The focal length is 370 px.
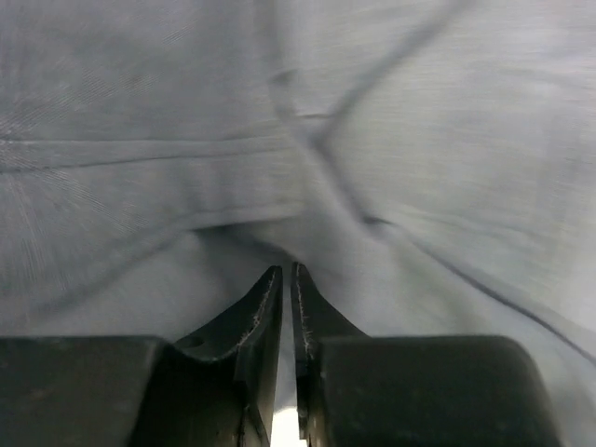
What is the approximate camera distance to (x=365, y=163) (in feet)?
0.499

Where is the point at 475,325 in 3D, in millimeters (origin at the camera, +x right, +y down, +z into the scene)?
(77, 44, 161)

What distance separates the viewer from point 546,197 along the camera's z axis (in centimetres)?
13.9

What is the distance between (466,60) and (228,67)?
93 millimetres

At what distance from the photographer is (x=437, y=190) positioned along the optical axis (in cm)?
14.8

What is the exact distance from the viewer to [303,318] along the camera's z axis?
9.1 cm

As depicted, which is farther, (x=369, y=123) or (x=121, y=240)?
(x=121, y=240)

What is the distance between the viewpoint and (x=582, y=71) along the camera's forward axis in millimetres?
124

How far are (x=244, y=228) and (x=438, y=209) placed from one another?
8.4 cm

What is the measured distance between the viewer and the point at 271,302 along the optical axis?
0.117 meters

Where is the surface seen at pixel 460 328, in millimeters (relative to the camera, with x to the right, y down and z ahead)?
(72, 46, 163)

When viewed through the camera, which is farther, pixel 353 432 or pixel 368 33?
pixel 368 33

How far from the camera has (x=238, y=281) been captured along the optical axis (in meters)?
0.174

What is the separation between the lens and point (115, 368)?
3.2 cm

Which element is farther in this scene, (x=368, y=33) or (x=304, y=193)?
(x=304, y=193)

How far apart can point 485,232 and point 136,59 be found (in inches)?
6.59

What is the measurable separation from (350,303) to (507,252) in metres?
0.069

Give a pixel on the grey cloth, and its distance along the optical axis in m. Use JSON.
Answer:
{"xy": [419, 140], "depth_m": 0.144}
